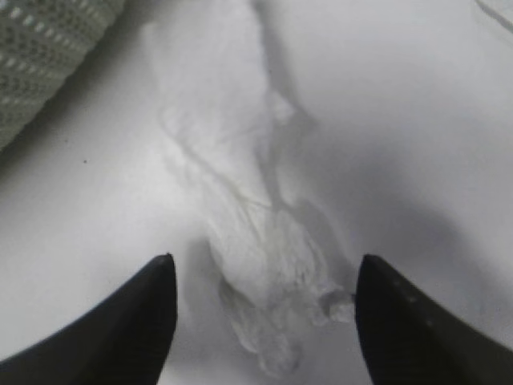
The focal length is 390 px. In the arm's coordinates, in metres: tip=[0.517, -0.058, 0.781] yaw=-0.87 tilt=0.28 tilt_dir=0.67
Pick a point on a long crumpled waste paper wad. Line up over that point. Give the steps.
Long crumpled waste paper wad: at (257, 232)
Where the gripper would land: (265, 275)
Offset right in the picture ≈ -0.003 m
Offset up in the picture ≈ 0.015 m
Picture right, in the arm's axes = (cos(yaw), sin(yaw)) = (cos(-0.87), sin(-0.87)) = (0.645, -0.764)
Picture up, in the arm's axes = (-sin(yaw), cos(yaw)) = (0.764, 0.645)
Move = offset right × picture right + offset up × picture up = -0.003 × (0.645, -0.764) + 0.015 × (0.764, 0.645) = (0.010, 0.012) m
New position = tip + move = (0.517, -0.058) + (0.010, 0.012) = (0.527, -0.046) m
Distance to move = √(0.010² + 0.012²) = 0.016 m
Lined up to begin with (within 0.02 m)? 0.016 < 0.02, so yes
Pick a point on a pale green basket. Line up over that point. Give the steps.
Pale green basket: at (40, 55)
Where the gripper would land: (265, 275)
Offset right in the picture ≈ -0.060 m
Offset up in the picture ≈ 0.067 m
Picture right, in the arm's axes = (cos(yaw), sin(yaw)) = (cos(-0.87), sin(-0.87)) = (0.645, -0.764)
Picture up, in the arm's axes = (-sin(yaw), cos(yaw)) = (0.764, 0.645)
Move = offset right × picture right + offset up × picture up = -0.060 × (0.645, -0.764) + 0.067 × (0.764, 0.645) = (0.012, 0.089) m
New position = tip + move = (0.517, -0.058) + (0.012, 0.089) = (0.529, 0.031) m
Distance to move = √(0.012² + 0.089²) = 0.090 m
Lined up to begin with (within 0.02 m)? 0.090 ≥ 0.02, so no
